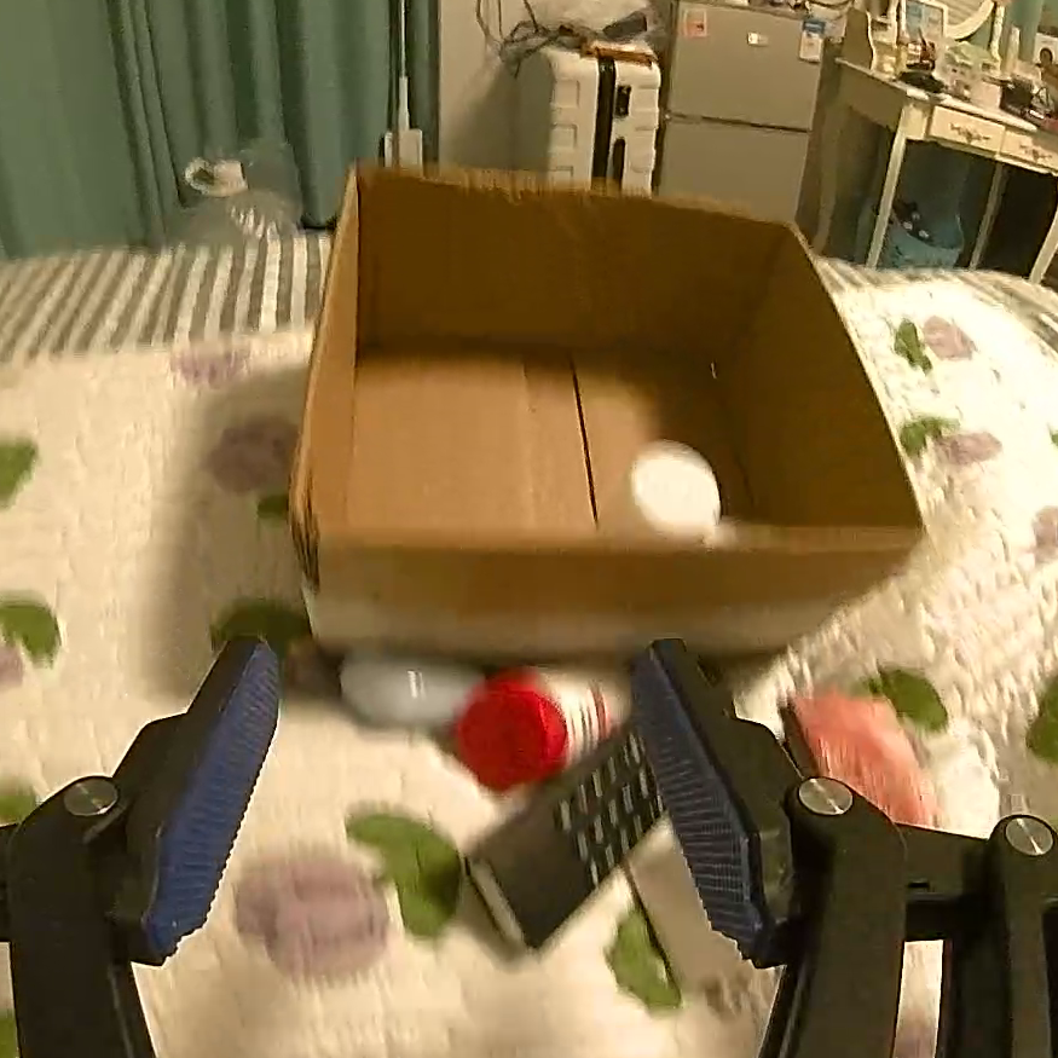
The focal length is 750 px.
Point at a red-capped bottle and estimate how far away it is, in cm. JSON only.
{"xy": [509, 729], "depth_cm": 22.1}
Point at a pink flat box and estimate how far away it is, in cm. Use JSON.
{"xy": [862, 752], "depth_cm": 22.5}
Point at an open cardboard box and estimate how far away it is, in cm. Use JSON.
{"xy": [601, 579], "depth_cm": 21.3}
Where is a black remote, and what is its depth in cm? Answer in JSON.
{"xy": [578, 825], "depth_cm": 20.1}
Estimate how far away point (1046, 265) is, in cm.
164.3
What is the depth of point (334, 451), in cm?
27.0
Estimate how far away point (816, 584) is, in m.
0.23
